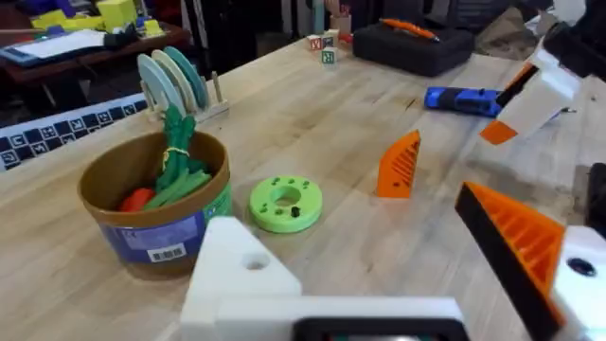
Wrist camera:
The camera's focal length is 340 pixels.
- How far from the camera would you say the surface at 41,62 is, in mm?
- approx. 1232 millimeters
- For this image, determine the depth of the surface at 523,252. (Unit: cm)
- approx. 12.3 centimeters
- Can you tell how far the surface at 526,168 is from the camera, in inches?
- approx. 18.7 inches
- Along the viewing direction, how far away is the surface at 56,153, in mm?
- approx. 551 millimeters
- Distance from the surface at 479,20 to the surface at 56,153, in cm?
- approx. 175.2 centimeters
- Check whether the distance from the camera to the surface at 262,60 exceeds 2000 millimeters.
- no
